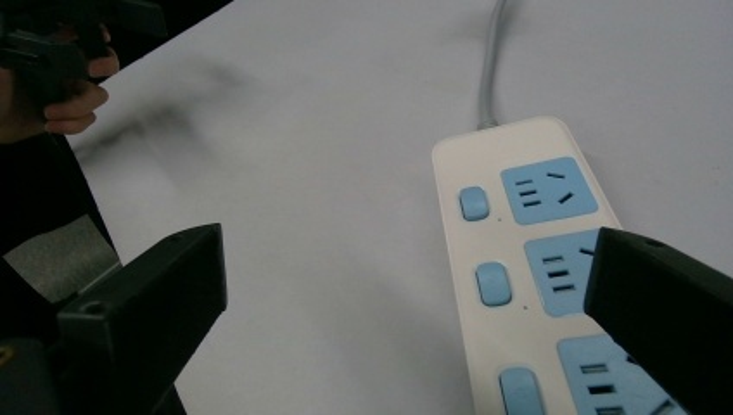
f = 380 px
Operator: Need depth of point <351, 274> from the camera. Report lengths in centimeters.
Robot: 20.9 cm
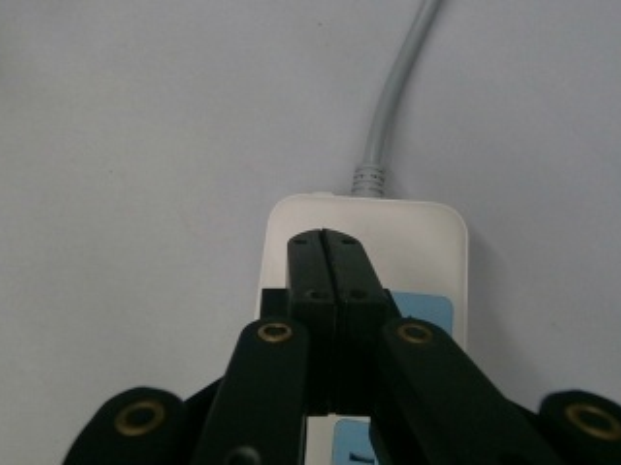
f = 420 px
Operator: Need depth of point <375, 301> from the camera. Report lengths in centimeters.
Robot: 7.3 cm
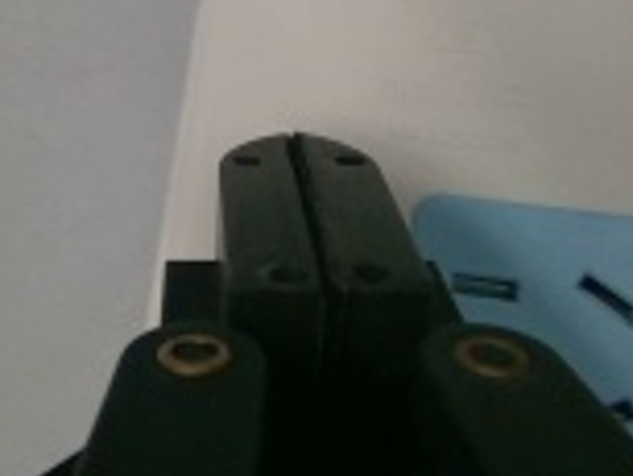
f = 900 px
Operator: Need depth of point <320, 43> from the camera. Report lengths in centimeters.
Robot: 11.7 cm
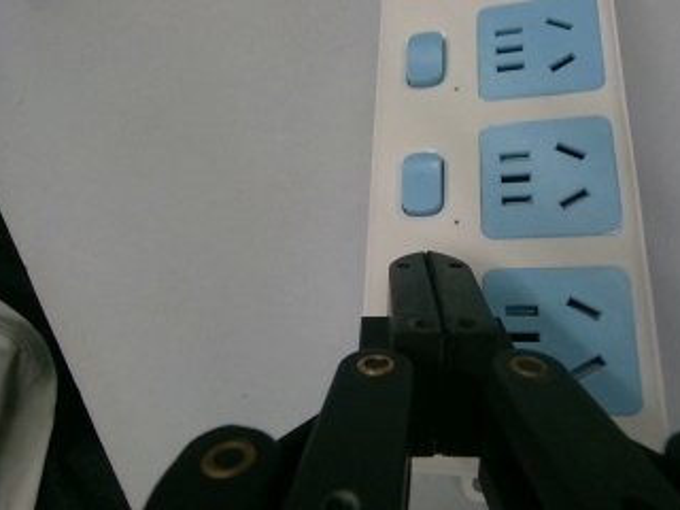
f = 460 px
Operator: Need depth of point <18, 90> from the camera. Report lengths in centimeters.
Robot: 24.7 cm
